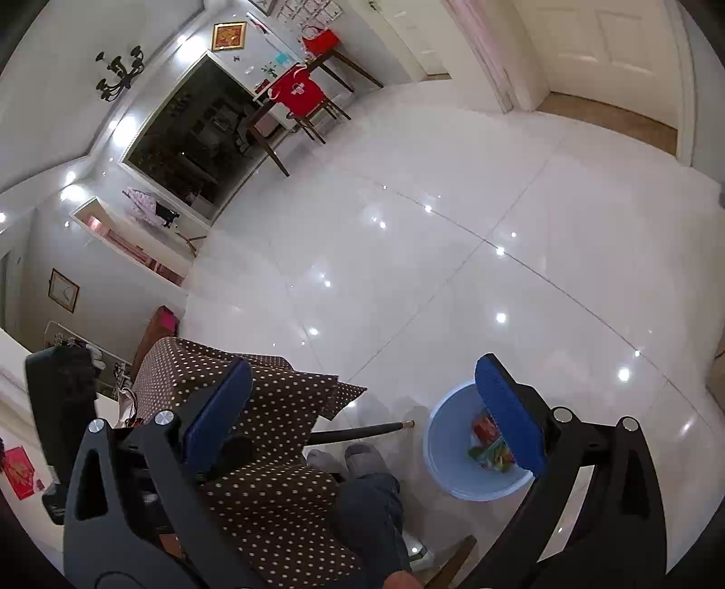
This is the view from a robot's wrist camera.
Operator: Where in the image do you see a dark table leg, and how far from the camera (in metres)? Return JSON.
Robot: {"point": [363, 433], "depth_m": 0.6}
